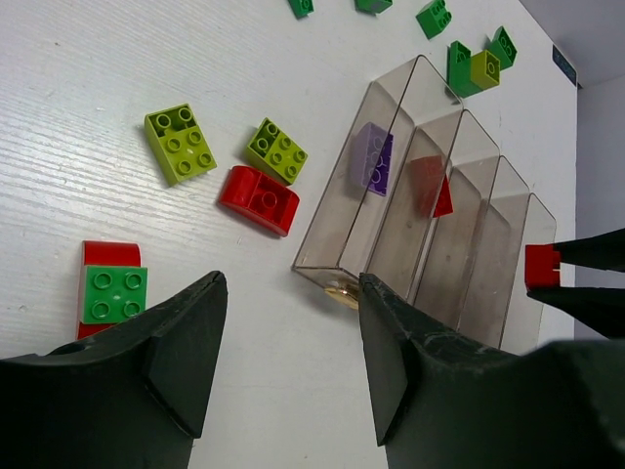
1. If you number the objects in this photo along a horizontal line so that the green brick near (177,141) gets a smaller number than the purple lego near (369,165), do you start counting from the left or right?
left
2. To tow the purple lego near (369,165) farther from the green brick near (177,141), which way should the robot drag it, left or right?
right
